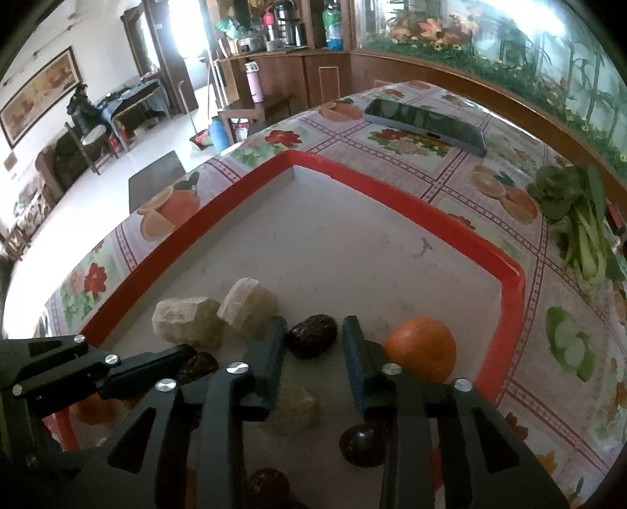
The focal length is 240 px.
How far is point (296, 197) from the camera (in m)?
0.18
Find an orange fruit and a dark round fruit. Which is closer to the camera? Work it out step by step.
Orange fruit: pixel (423, 345), depth ≈ 8.9 cm
Dark round fruit: pixel (310, 338), depth ≈ 11.1 cm
Compare the depths: 8.9 < 11.1
Closer to the camera: orange fruit
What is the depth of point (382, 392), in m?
0.07
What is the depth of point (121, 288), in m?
0.12
